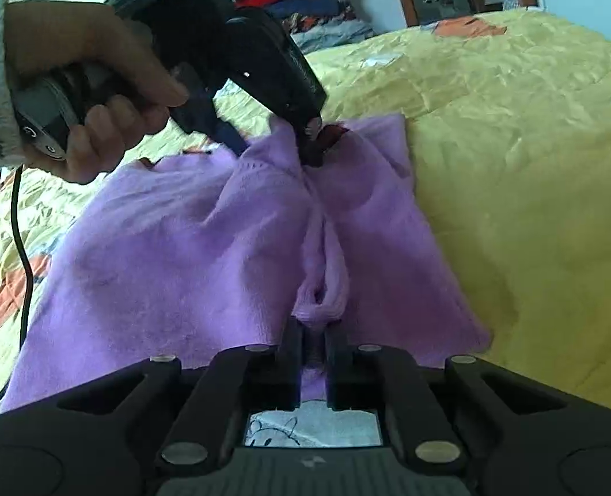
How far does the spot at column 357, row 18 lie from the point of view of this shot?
Approximately 209.6 cm
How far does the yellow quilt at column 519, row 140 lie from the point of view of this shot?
Approximately 25.5 cm
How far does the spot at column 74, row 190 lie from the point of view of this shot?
Approximately 55.4 cm
